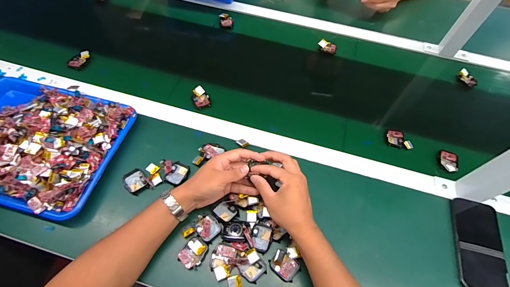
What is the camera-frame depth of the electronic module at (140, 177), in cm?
51.6
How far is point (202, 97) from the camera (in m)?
0.613
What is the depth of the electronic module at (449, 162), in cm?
56.7
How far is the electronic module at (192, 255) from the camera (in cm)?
45.1
